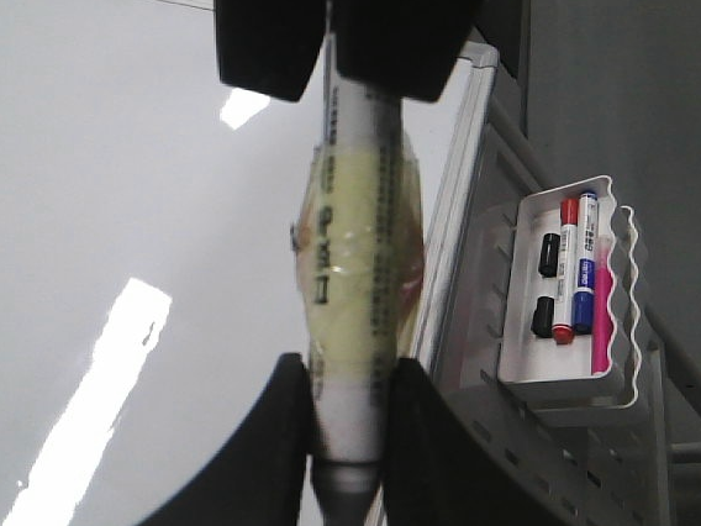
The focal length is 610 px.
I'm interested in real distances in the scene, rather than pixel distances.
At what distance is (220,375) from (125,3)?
370mm

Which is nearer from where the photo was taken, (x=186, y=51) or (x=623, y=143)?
(x=186, y=51)

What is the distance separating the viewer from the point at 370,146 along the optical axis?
0.106 metres

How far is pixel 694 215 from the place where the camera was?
56.04 inches

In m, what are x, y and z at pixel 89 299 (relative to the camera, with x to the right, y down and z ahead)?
(-0.144, 0.020, 0.341)

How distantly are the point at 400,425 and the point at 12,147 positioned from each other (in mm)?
404

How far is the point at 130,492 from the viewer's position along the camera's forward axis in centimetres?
28.4

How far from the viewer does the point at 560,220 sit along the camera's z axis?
1.816 ft

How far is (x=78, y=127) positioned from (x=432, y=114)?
0.253m

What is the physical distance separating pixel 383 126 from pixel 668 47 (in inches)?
80.52

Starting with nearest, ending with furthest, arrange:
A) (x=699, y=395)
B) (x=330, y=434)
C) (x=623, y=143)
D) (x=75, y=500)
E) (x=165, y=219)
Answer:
(x=330, y=434) → (x=75, y=500) → (x=165, y=219) → (x=699, y=395) → (x=623, y=143)

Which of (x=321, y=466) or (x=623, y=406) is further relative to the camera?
(x=623, y=406)

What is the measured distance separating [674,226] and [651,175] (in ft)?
0.563

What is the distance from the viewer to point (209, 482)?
74mm

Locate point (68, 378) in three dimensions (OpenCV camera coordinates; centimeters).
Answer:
(-14.2, 5.8, 31.3)

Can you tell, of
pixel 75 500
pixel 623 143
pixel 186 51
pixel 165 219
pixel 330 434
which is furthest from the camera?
pixel 623 143

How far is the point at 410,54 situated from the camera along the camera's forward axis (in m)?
0.102

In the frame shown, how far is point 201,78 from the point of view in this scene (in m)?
0.464

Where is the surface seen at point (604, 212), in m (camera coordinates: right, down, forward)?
(0.221, -0.044, 0.530)

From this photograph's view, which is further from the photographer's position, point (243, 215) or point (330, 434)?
point (243, 215)

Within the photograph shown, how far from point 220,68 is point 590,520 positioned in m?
0.530

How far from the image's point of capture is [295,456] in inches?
3.30

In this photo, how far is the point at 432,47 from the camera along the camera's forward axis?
0.336 ft
